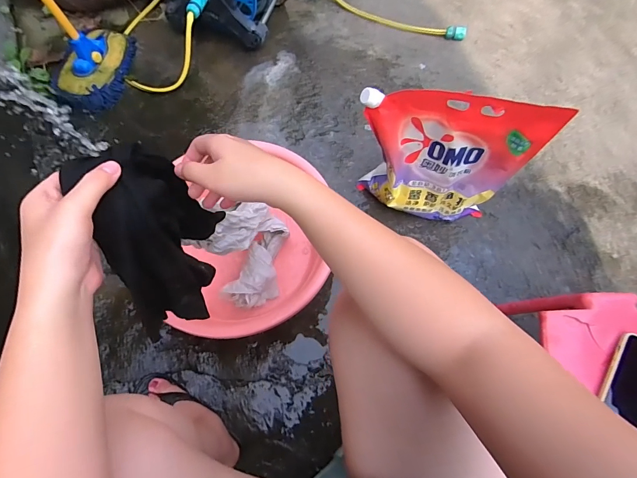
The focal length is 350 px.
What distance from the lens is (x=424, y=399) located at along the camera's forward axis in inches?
13.54

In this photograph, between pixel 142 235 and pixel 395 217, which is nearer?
pixel 142 235

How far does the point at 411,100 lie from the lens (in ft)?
2.01

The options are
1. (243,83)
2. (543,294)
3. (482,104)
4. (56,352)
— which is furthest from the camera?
(243,83)

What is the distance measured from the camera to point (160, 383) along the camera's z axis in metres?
0.71

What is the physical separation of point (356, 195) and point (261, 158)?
25.04 inches

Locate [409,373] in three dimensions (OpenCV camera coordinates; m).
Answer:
(0.090, 0.134, 0.344)

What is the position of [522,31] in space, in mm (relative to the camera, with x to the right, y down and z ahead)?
(598, -608, 1018)

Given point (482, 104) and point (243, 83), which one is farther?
point (243, 83)

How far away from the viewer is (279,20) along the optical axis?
107.6 cm

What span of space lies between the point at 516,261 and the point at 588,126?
1.394ft

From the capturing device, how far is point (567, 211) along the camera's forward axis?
2.862ft

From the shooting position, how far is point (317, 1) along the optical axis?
108.2cm

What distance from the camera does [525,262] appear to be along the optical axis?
840 millimetres

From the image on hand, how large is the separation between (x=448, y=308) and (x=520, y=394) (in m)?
0.08

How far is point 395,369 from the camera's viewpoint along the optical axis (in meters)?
0.35

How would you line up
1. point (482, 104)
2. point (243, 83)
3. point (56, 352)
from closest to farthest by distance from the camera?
point (56, 352)
point (482, 104)
point (243, 83)

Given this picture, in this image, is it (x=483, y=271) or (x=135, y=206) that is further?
(x=483, y=271)

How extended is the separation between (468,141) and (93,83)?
0.96 m

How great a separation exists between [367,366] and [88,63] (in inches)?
42.13

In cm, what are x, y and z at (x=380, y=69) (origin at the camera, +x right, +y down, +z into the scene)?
(18.0, -49.0, 100.4)

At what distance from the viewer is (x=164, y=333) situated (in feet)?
2.61

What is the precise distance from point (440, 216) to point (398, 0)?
0.71 metres
